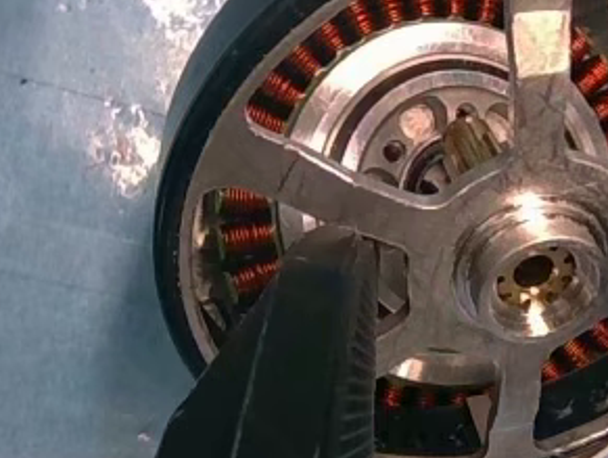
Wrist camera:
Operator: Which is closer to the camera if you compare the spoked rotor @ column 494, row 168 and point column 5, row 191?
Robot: Should be the spoked rotor @ column 494, row 168.
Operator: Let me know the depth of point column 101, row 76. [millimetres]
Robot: Looks like 157 millimetres.
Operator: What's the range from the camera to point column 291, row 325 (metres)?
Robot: Close to 0.07 metres.
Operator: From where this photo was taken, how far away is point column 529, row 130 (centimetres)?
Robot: Somewhere near 8 centimetres.
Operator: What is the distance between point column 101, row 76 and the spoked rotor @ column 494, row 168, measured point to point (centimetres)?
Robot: I get 9 centimetres.
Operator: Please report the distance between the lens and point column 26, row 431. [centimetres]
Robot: Maybe 16 centimetres.
